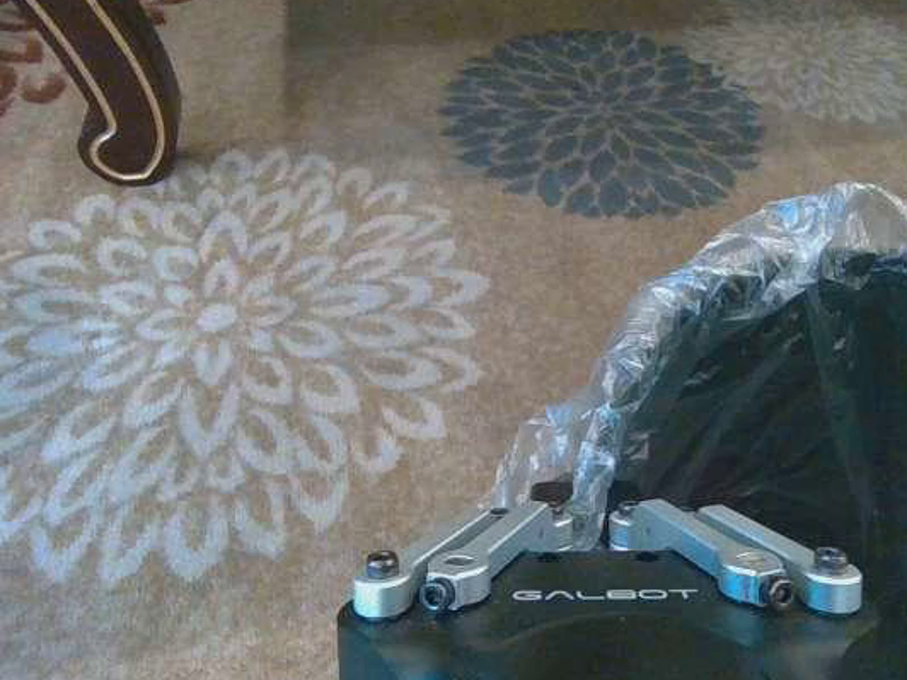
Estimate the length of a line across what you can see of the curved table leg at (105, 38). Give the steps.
Real size ≈ 7.9 cm
Edge pixels: (61, 60), (148, 18)
Size in the image = √((148 - 61)² + (60 - 18)²) = 97 px
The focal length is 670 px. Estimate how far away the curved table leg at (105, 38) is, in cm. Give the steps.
Distance = focal length × real size / size in the image = 670 × 7.9 / 97 = 54.6 cm
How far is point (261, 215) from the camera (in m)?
0.642
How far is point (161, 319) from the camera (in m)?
0.560
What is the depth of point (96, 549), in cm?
44.1
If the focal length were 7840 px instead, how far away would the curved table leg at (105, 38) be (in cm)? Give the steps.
Distance = focal length × real size / size in the image = 7840 × 7.9 / 97 = 638.5 cm
